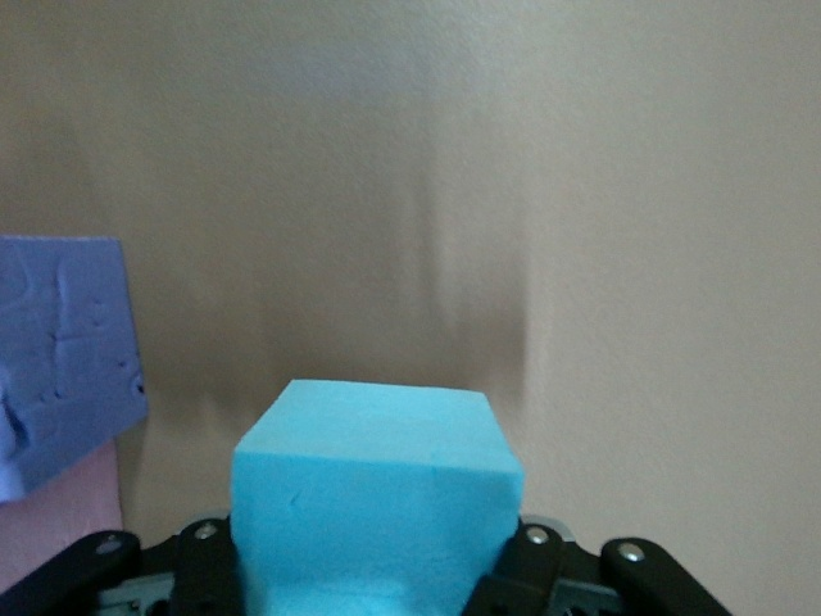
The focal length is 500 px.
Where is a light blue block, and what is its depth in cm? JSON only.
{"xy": [377, 493], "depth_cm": 10.4}
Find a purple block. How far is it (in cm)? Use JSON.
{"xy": [72, 394], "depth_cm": 13.6}
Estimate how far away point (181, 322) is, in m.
0.170
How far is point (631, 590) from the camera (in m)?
0.097
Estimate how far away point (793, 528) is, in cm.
18.9
